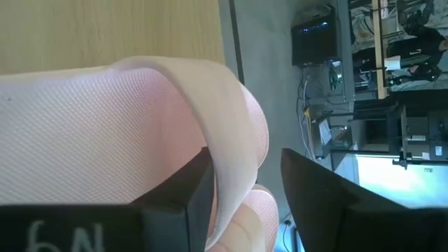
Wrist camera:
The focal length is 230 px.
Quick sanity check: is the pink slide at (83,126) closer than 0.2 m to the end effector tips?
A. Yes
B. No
A
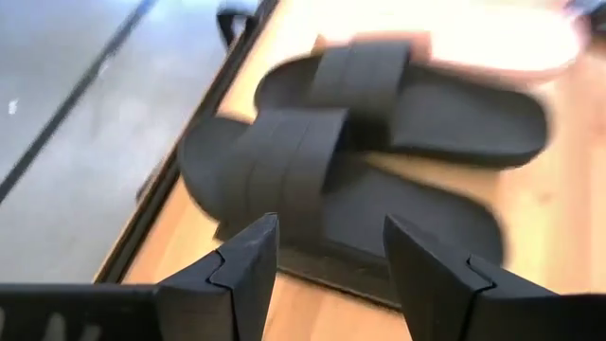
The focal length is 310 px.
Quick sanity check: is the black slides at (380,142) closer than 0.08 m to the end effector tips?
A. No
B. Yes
A
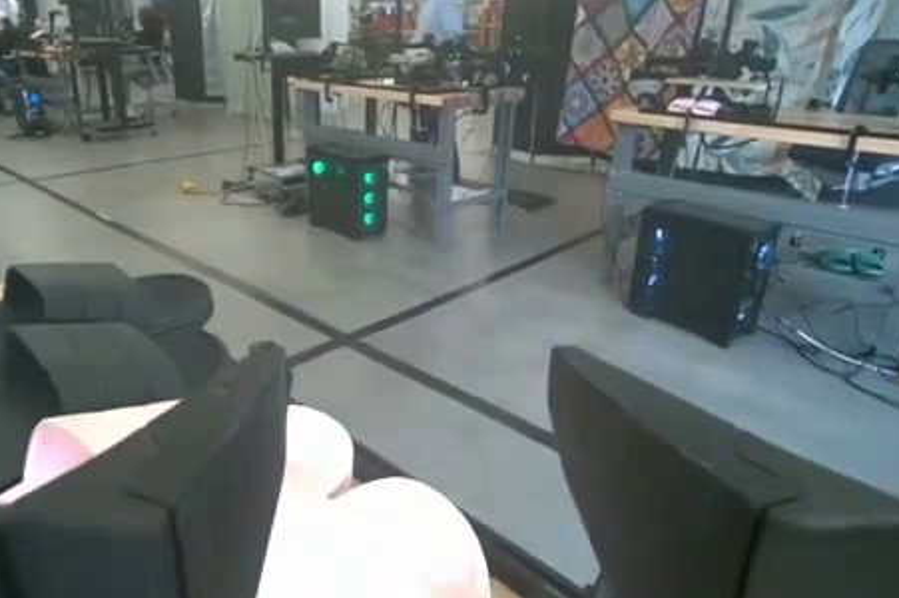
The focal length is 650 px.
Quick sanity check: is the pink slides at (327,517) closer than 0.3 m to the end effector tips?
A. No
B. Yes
B
